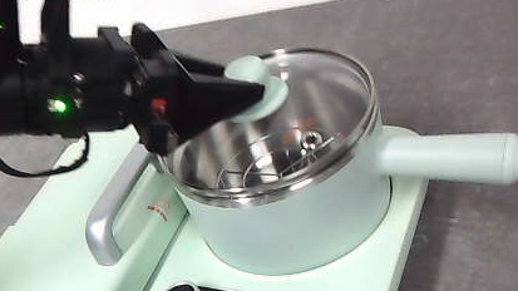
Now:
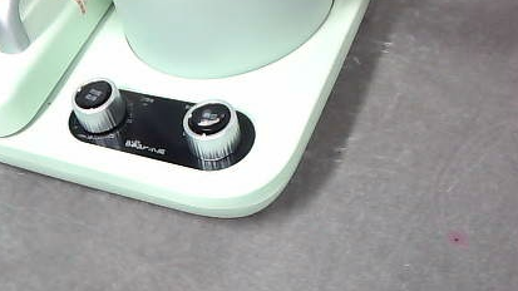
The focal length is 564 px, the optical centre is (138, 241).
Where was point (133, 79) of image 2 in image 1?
[213, 278]
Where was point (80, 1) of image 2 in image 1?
[163, 213]
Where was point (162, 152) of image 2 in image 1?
out of view
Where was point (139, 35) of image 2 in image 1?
[216, 241]
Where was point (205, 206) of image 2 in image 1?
out of view
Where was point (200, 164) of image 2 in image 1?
out of view
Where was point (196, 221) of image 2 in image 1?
out of view
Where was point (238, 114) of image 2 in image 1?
out of view
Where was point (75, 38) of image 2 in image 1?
[160, 242]
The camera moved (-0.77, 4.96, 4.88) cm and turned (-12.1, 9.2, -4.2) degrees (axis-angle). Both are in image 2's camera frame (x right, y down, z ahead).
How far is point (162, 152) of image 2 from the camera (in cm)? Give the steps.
Match in image 1: out of view, so can't triangulate
Depth by eye: about 36.5 cm
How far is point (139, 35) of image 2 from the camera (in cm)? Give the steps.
Match in image 1: (216, 241)
Lens distortion: small
With the camera's turn undone = (216, 241) rotated by (12.1, -9.2, 4.2) degrees = (130, 123)
Parallax in y = 123 - 35 = 88 px
Pixels from centre = 123 - 241 = -118 px
Depth = (focal length * move down - pixels from centre * move ahead) / parallax = (564 * 4.96 - (-118) * 4.88) / 88 = (2797.44 - (-575.84)) / 88 = 3373.28 / 88 = 38.3 cm
